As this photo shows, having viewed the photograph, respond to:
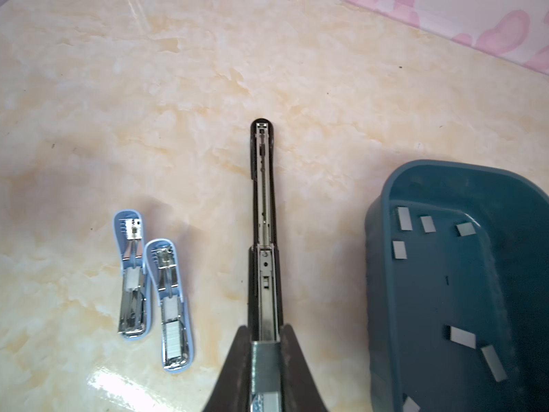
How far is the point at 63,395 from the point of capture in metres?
0.190

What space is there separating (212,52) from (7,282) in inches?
13.87

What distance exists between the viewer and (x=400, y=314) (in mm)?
236

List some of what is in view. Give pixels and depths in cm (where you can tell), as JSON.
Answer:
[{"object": "black stapler", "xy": [263, 199], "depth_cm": 23.8}, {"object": "staple strip", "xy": [266, 371], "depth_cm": 8.2}, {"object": "dark teal bin", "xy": [377, 285]}]

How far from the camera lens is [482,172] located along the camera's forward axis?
229 millimetres

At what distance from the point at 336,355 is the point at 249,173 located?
7.78 inches

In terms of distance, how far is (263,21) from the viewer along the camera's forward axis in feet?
1.205

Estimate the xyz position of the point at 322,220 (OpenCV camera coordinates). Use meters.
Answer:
(0.053, 0.016, 0.265)

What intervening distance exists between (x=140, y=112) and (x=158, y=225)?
0.149 meters

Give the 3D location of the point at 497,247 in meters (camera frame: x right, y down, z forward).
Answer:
(0.236, 0.041, 0.257)

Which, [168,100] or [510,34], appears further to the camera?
[510,34]

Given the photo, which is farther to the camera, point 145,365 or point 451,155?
point 451,155

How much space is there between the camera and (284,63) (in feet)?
1.119

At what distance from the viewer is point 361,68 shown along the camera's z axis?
351mm

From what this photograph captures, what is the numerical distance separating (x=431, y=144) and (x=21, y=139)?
515mm

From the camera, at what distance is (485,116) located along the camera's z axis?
34.1cm

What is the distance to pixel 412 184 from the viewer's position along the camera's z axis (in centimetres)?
25.7

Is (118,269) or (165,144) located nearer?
(118,269)
